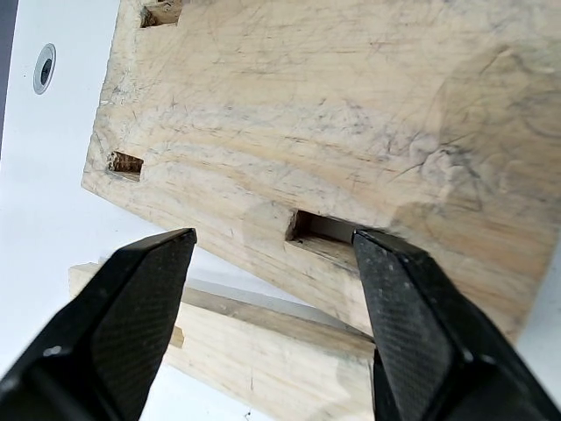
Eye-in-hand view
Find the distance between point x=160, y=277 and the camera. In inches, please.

3.0 in or so.

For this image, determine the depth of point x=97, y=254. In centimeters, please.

It's roughly 20.2 cm from the lens.

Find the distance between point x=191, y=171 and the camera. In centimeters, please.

Close to 13.9 cm.

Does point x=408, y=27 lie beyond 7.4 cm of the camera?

yes

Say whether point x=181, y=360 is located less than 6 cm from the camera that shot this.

no

